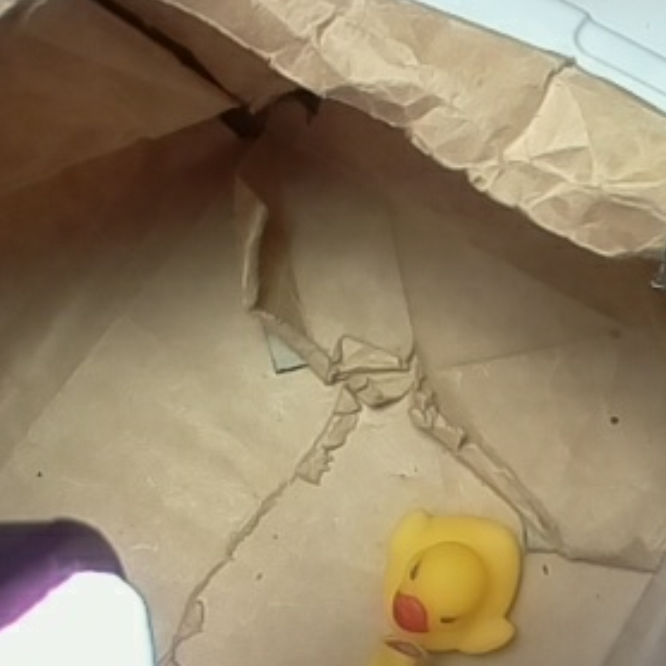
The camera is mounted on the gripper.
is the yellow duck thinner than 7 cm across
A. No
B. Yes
B
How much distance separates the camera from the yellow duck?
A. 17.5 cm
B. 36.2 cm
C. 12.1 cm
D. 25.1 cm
A
